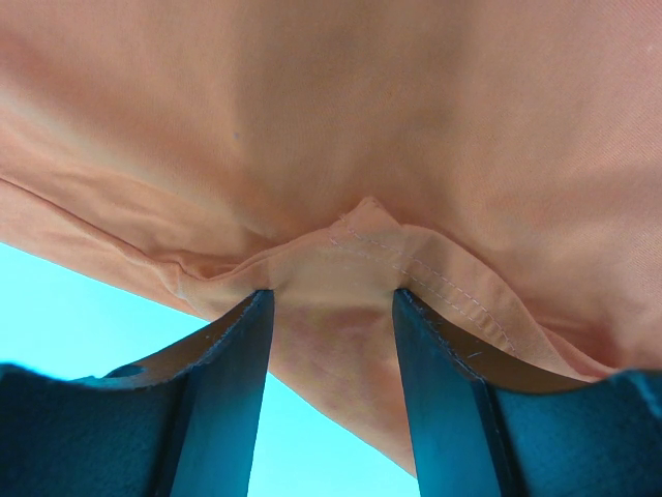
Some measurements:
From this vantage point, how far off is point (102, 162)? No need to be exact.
Its depth is about 14 cm.
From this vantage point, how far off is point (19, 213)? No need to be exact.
Its depth is about 15 cm.
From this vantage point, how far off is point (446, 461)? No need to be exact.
Its depth is about 8 cm.
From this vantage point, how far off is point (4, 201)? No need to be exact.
Its depth is about 15 cm.
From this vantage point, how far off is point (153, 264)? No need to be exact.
Its depth is about 15 cm.
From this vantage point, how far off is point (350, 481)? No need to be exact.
Its depth is about 23 cm.
